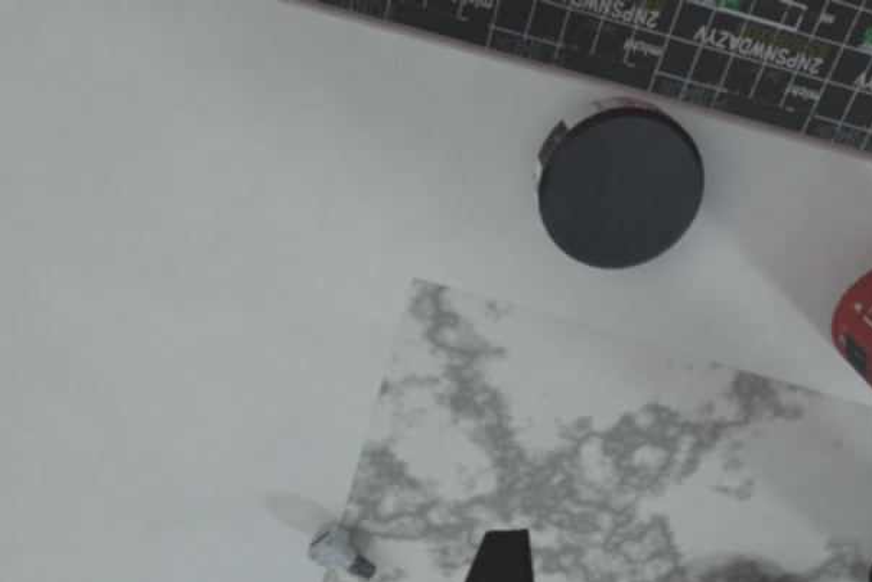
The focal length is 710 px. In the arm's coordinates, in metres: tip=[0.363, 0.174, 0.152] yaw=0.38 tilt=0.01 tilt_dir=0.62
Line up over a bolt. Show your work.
Bolt: pixel (337, 552)
Where the gripper would land: (571, 186)
Error right in the image ≈ -0.147 m
Error up in the image ≈ -0.257 m
Image right, in the arm's axes = (cos(yaw), sin(yaw)) = (cos(0.38), sin(0.38)) = (0.929, 0.371)
Image up, in the arm's axes = (-sin(yaw), cos(yaw)) = (-0.371, 0.929)
Move = error right * image right + error up * image up = -0.147 * (0.929, 0.371) + (-0.257) * (-0.371, 0.929) = (-0.041, -0.293) m
Goal = tip + move = (0.363, 0.174) + (-0.041, -0.293) = (0.322, -0.119) m
Distance to move = sqrt((-0.041)^2 + (-0.293)^2) = 0.296 m
Lined up already (within 0.02 m)? 0.296 >= 0.02, so no
